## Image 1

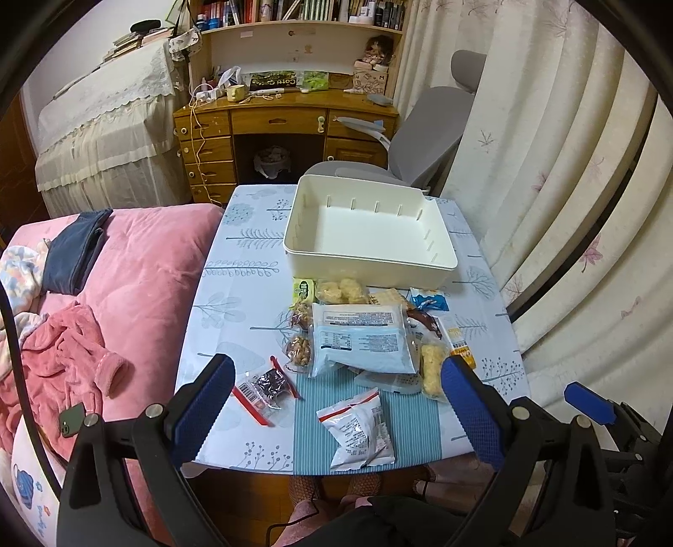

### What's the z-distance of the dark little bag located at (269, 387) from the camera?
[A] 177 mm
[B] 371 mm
B

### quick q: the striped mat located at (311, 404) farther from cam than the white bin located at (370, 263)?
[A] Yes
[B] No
B

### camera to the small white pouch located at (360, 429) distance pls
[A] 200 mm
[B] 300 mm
B

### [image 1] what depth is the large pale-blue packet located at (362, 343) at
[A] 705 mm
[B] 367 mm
B

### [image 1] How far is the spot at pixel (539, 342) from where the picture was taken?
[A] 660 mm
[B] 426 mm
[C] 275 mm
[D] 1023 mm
B

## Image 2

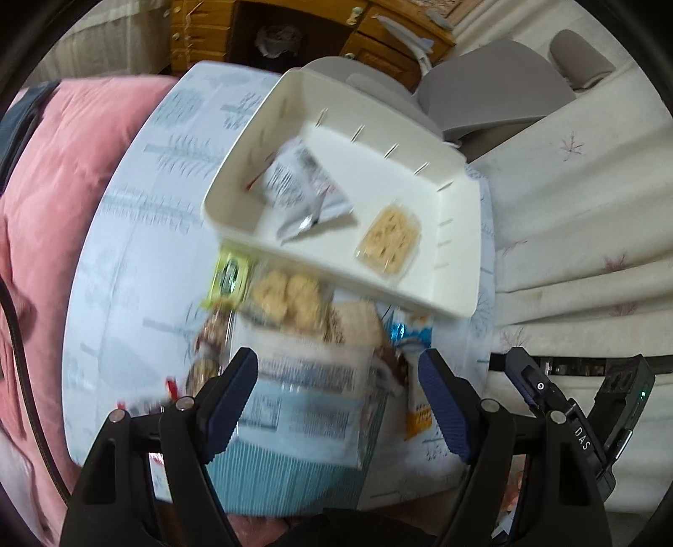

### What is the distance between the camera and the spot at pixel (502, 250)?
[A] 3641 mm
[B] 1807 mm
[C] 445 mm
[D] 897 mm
C

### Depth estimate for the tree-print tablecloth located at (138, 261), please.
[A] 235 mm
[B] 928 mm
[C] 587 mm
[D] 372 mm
A

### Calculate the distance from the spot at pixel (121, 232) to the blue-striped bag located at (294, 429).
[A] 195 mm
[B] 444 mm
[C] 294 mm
C

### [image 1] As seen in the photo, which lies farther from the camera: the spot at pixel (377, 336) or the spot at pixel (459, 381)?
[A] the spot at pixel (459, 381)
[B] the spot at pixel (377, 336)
B

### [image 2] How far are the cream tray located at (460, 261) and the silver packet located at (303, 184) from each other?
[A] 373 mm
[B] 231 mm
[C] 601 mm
B

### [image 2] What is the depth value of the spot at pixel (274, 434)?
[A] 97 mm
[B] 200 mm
B

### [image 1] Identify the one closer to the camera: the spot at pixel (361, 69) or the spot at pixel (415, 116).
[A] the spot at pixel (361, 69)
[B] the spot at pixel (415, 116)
B

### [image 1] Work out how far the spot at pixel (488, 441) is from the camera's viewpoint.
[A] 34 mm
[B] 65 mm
B

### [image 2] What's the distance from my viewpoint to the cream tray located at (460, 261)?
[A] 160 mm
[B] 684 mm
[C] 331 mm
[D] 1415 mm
C

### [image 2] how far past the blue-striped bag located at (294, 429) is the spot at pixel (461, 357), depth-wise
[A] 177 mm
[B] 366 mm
A

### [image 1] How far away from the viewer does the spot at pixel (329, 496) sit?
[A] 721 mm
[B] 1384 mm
A

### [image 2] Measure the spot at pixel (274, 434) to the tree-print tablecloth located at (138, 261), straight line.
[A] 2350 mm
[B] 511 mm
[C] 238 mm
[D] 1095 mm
C

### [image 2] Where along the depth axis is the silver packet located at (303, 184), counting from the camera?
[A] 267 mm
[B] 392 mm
A

